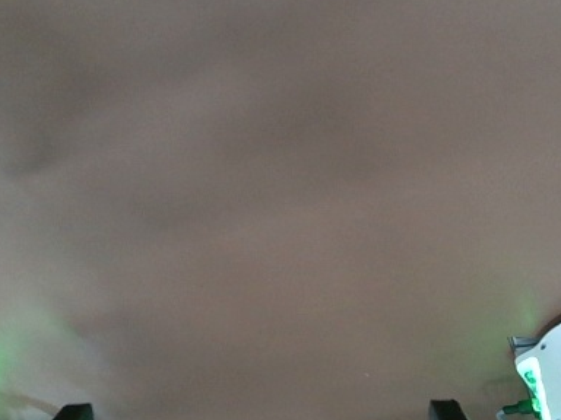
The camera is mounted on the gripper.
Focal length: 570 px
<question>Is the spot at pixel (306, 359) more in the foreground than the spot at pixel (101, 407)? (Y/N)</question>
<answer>Y</answer>
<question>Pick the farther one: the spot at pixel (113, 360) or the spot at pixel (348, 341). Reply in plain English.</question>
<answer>Probably the spot at pixel (113, 360).</answer>
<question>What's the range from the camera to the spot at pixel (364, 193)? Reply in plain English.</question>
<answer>That's 19.5 inches.</answer>
